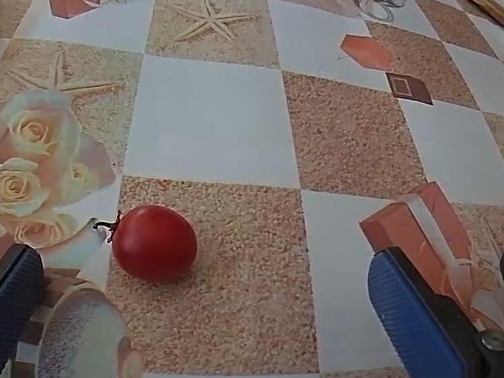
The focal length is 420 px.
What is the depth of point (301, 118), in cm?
17.3
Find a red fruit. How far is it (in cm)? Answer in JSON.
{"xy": [152, 238], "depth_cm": 10.9}
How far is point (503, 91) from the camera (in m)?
0.227
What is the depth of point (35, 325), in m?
0.102
